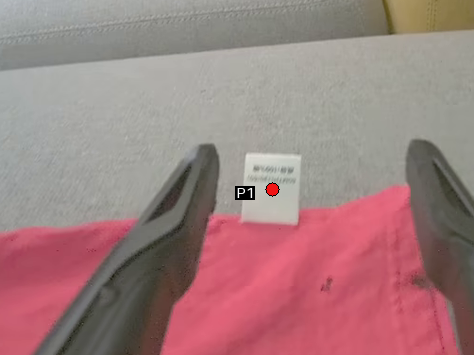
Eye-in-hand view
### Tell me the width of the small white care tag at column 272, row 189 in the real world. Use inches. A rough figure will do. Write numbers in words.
One inch.

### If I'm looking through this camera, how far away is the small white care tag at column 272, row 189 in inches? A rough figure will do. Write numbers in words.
Eight inches.

